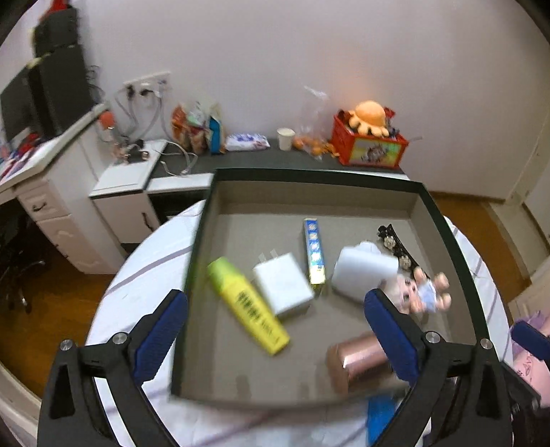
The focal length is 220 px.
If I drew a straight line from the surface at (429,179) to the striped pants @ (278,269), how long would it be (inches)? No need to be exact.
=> no striped pants visible
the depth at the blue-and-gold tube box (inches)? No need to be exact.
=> 8 in
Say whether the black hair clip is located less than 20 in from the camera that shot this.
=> yep
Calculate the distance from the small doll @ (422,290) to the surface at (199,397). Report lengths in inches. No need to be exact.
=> 9 in
